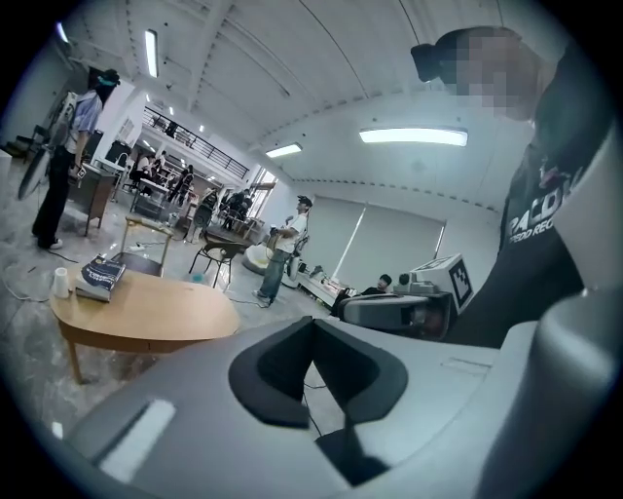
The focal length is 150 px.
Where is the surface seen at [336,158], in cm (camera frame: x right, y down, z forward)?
(52.8, -186.3, 277.6)

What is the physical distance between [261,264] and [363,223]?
254.9cm

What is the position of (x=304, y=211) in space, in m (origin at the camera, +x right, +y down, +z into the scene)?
(-0.096, -0.508, 2.013)

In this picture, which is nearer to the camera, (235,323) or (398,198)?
(235,323)

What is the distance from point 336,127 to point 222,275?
9.924ft

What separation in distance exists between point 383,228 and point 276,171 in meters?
3.63

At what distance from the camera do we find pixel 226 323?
701 millimetres

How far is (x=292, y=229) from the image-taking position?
183.7cm

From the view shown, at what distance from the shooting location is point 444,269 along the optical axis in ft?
0.48

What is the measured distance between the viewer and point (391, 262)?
274.5 centimetres

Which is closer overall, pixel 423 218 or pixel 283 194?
pixel 423 218

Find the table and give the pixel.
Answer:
(146, 312)

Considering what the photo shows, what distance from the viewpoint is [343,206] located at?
148.92 inches

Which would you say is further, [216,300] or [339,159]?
[339,159]

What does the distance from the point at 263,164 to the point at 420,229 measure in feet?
14.61

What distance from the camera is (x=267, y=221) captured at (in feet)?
17.42

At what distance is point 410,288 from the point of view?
18.9cm

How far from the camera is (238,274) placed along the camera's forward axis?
2.59 meters
